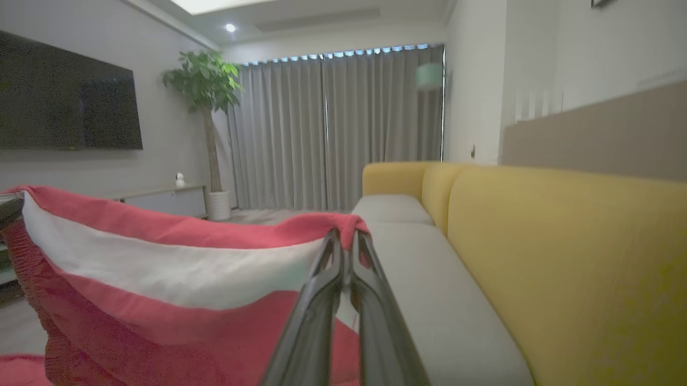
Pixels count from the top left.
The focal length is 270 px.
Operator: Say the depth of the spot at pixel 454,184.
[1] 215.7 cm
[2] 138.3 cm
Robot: 2
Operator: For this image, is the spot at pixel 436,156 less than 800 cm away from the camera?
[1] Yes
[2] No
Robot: 1
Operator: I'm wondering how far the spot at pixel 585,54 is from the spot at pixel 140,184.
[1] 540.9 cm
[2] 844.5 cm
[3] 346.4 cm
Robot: 3
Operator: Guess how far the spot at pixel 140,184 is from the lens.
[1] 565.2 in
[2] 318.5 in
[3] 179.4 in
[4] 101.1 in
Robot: 4
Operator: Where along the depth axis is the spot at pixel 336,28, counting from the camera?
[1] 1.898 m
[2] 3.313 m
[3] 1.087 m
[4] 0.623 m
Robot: 2
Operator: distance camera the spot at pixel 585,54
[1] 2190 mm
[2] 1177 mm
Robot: 2
